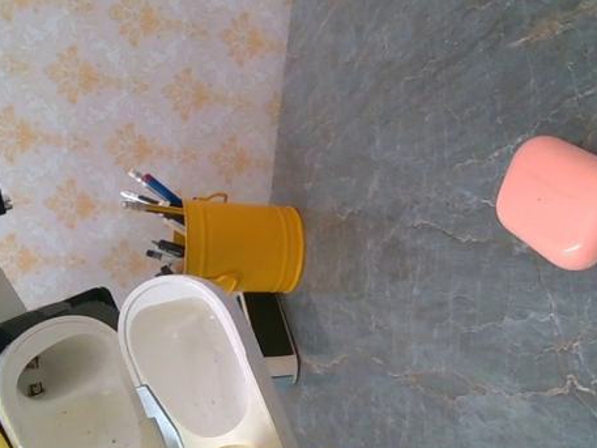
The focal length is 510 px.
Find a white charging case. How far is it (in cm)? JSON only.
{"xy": [88, 444], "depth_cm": 10.2}
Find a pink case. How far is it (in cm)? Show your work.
Location: (566, 200)
Endpoints: (538, 252), (588, 152)
Span in the image = sqrt((588 - 538)**2 + (252 - 152)**2) = 112 px
Physical span ~ 4.4 cm
Distance = focal length * physical span / span in the image = 510 * 4.4 / 112 = 20.0 cm
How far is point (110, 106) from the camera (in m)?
0.585
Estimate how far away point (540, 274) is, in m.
0.238
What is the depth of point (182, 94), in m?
0.610
